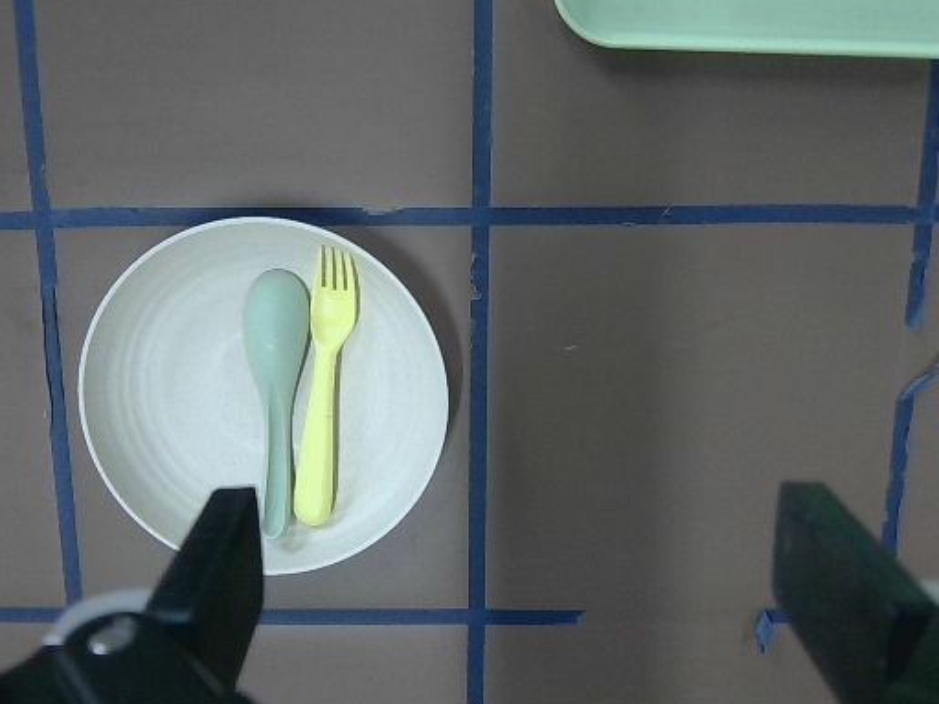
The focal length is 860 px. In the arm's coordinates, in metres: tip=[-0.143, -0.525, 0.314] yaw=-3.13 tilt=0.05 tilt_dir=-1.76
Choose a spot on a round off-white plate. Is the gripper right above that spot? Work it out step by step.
Round off-white plate: pixel (171, 421)
Spot straight below the gripper: (483, 277)
Offset right in the image: about -0.178 m
Offset up in the image: about -0.080 m
Image right, in the arm's axes = (cos(yaw), sin(yaw)) = (cos(-3.13), sin(-3.13)) = (-1.000, -0.012)
Image up, in the arm's axes = (-sin(yaw), cos(yaw)) = (0.012, -1.000)
Move = offset right * image right + offset up * image up = -0.178 * (-1.000, -0.012) + (-0.080) * (0.012, -1.000) = (0.177, 0.082) m
Target = tip + move = (-0.143, -0.525) + (0.177, 0.082) = (0.034, -0.443) m
Length of the move = sqrt(0.177^2 + 0.082^2) = 0.195 m
Lined up (within 0.02 m)? 0.195 >= 0.02, so no
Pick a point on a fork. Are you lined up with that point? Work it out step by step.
Fork: pixel (335, 289)
Spot straight below the gripper: (483, 277)
Offset right in the image: about -0.080 m
Offset up in the image: about -0.004 m
Image right, in the arm's axes = (cos(yaw), sin(yaw)) = (cos(-3.13), sin(-3.13)) = (-1.000, -0.012)
Image up, in the arm's axes = (-sin(yaw), cos(yaw)) = (0.012, -1.000)
Move = offset right * image right + offset up * image up = -0.080 * (-1.000, -0.012) + (-0.004) * (0.012, -1.000) = (0.080, 0.005) m
Target = tip + move = (-0.143, -0.525) + (0.080, 0.005) = (-0.063, -0.520) m
Length of the move = sqrt(0.080^2 + 0.005^2) = 0.080 m
Lined up (within 0.02 m)? 0.080 >= 0.02, so no
